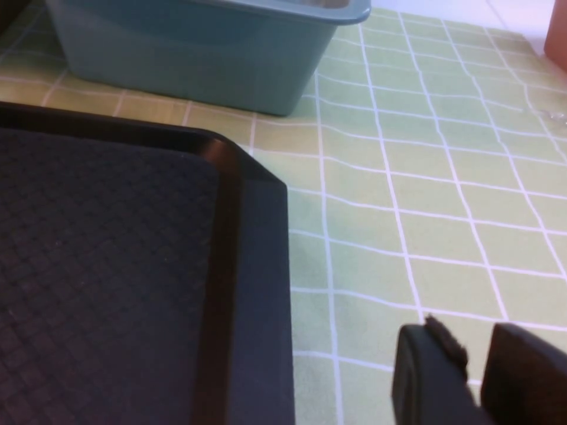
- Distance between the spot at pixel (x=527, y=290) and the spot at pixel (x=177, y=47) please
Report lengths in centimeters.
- It's about 23.6 centimeters.
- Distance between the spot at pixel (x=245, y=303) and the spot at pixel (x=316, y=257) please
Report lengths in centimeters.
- It's about 7.5 centimeters.
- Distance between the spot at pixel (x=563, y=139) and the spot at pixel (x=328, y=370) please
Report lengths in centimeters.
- It's about 27.4 centimeters.
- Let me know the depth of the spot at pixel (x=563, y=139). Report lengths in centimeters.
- That's 39.9 centimeters.
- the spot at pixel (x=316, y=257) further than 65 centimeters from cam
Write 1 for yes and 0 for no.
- 0
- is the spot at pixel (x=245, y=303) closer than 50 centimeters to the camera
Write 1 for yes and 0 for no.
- 1
